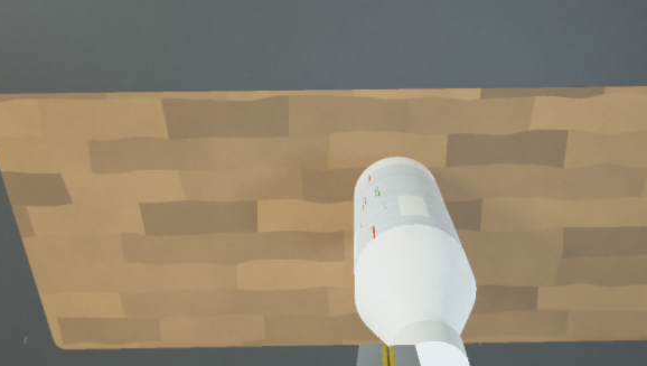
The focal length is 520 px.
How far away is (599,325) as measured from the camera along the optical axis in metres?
0.39

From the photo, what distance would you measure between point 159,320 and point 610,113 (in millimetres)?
355

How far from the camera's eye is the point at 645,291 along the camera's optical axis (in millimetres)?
373

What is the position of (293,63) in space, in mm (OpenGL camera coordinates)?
(-18, 74, -328)

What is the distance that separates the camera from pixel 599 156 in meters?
0.34

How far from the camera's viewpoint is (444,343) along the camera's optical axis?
7.36 inches

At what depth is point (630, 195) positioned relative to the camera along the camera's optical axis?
346 millimetres

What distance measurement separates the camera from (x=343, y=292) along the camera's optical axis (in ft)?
1.27

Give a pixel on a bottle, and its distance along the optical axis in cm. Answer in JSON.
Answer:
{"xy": [412, 270], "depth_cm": 22.1}

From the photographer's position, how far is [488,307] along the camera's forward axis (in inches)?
15.13

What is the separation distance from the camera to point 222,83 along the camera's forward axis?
33.5 cm

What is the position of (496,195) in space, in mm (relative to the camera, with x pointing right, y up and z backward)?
(120, -8, -351)
